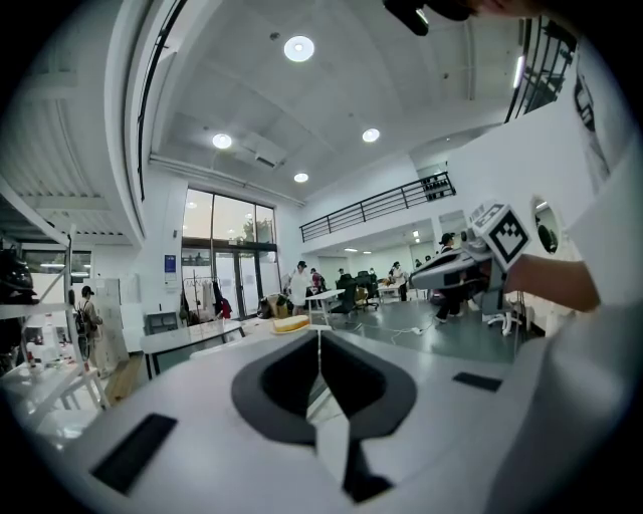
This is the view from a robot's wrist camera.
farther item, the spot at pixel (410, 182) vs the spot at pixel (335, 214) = The spot at pixel (335, 214)
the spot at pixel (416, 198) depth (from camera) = 416 centimeters
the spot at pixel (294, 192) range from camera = 647 centimeters
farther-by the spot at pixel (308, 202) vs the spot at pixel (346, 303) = 365 centimeters
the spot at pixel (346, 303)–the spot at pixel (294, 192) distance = 550 centimeters
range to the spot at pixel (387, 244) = 576 centimeters
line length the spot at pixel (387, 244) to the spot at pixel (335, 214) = 241 centimeters
